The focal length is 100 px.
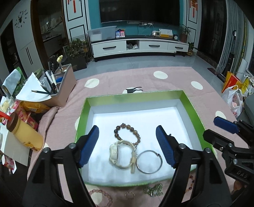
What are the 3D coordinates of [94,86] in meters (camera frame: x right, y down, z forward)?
(-0.140, -0.063, 0.401)

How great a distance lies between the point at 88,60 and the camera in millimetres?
1676

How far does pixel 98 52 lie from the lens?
1.534 metres

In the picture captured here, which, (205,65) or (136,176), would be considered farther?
(205,65)

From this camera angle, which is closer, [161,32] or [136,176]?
[136,176]

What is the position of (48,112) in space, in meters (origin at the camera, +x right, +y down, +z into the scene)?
(-0.294, 0.044, 0.275)

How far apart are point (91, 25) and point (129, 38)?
2.677ft

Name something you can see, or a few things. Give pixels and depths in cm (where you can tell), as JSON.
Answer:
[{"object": "brown bead bracelet", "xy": [127, 132]}, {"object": "pink bead bracelet", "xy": [101, 197]}, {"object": "cream watch", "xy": [120, 153], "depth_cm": 21.1}, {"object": "gold chain", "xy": [153, 190]}, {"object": "small ring", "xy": [129, 194]}, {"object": "silver bangle", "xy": [149, 161]}]

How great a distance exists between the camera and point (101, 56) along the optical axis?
161.6cm

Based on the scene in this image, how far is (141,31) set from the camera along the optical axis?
1644 mm

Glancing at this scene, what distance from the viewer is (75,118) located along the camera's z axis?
0.287 meters

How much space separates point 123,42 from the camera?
149.1cm

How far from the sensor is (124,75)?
0.442m

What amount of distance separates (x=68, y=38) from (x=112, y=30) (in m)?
0.948

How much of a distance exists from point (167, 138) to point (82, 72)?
164.2 cm

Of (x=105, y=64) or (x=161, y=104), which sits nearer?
(x=161, y=104)

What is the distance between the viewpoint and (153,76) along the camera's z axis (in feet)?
1.429

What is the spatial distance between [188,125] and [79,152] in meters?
0.270
